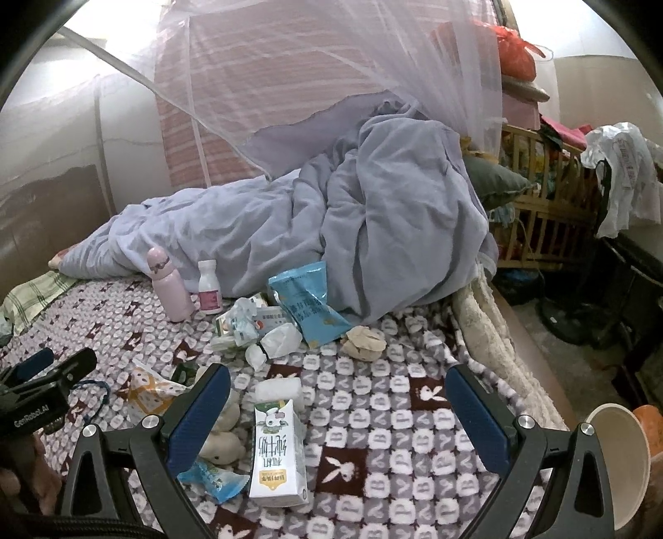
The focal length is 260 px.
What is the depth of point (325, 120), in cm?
44.5
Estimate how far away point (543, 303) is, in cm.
95.5
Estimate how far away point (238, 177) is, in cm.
137.7
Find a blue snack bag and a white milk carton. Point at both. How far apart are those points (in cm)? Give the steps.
Blue snack bag: at (306, 302), depth: about 36.9 cm
White milk carton: at (277, 452), depth: about 20.8 cm
Difference across the image: about 14.1 cm
Depth difference = 36.9 - 20.8 = 16.1 cm
Distance = sqrt(difference across the image^2 + depth difference^2) = sqrt(14.1^2 + 16.1^2) = 21.4 cm
